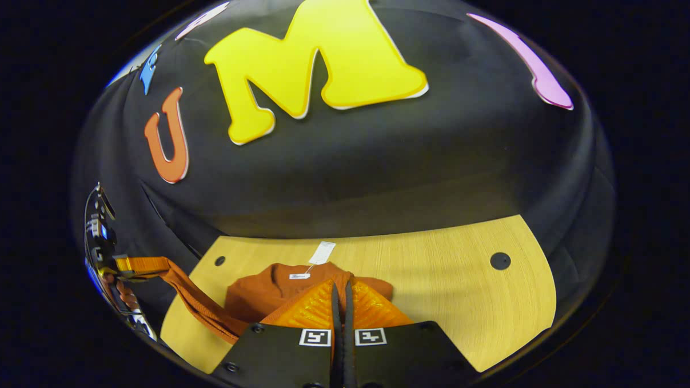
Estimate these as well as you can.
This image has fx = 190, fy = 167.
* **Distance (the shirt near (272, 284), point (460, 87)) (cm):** 59.5
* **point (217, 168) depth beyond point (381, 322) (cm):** 27.7
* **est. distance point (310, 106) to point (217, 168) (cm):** 27.6
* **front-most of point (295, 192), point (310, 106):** point (310, 106)
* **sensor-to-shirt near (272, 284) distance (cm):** 37.4
